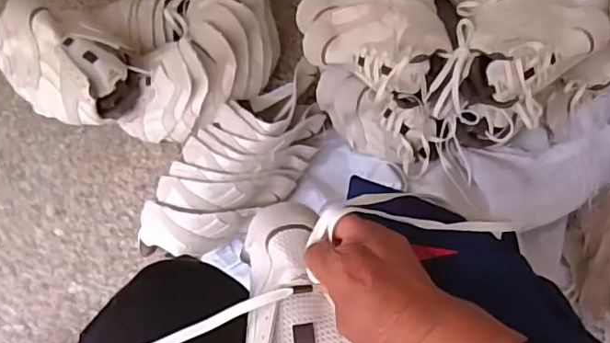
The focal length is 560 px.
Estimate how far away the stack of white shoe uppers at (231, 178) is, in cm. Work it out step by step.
Edge pixels: (141, 250), (323, 113)
Actual size: about 35.6 cm
Apparent size = sqrt((323 - 141)^2 + (250 - 113)^2) = 228 px
Distance = focal length * actual size / apparent size = 560 * 35.6 / 228 = 87.4 cm
